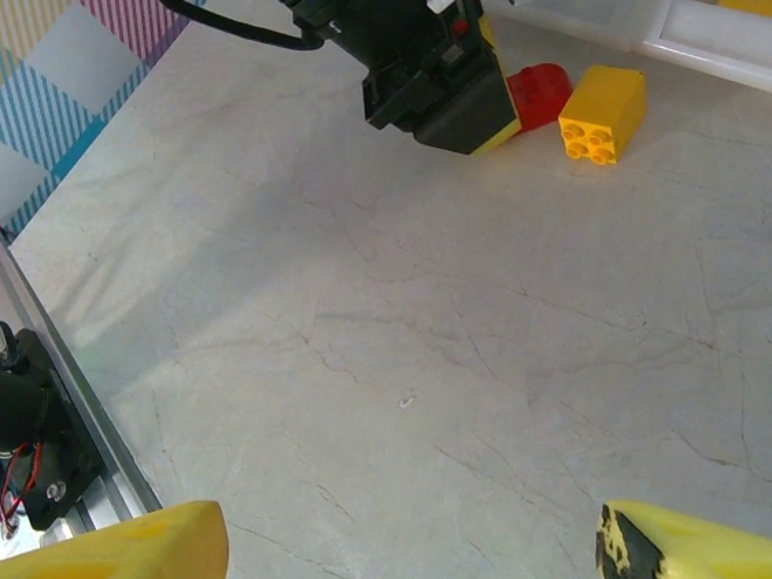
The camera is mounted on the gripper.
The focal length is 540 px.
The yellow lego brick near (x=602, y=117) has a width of 0.040 metres.
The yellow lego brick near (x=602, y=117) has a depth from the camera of 0.289 metres.
